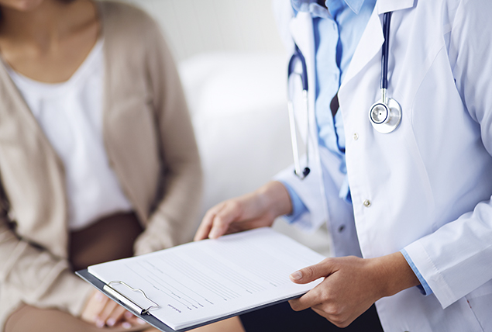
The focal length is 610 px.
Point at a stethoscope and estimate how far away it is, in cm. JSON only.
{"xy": [377, 111], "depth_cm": 98.0}
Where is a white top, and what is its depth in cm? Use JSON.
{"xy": [77, 137], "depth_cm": 134.4}
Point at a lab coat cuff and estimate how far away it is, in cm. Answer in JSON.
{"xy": [431, 274], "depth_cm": 94.6}
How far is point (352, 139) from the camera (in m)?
1.02
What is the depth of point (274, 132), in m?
1.77
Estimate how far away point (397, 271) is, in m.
0.96
